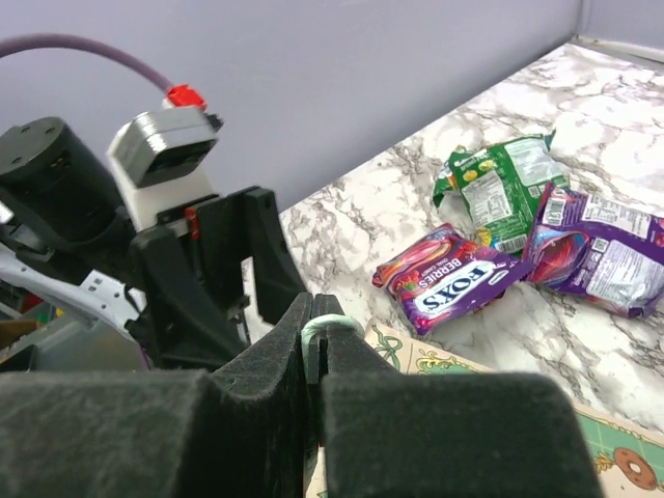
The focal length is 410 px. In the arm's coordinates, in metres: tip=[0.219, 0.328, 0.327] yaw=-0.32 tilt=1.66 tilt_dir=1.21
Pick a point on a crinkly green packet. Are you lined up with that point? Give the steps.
Crinkly green packet: pixel (501, 178)
Going straight down, the gripper lands: below the image
Gap right in the image ≈ 0.134 m
Gap up in the image ≈ 0.299 m
Image right, in the arm's axes = (cos(yaw), sin(yaw)) = (cos(-0.32), sin(-0.32)) = (0.949, -0.315)
Image up, in the arm's axes = (-sin(yaw), cos(yaw)) = (0.315, 0.949)
Move = gap right × image right + gap up × image up = 0.134 × (0.949, -0.315) + 0.299 × (0.315, 0.949) = (0.221, 0.242) m
Goal = tip + move = (0.219, 0.328) + (0.221, 0.242) = (0.440, 0.570) m
Length of the move = √(0.221² + 0.242²) = 0.328 m
Lined up (within 0.02 m)? 0.328 ≥ 0.02, so no
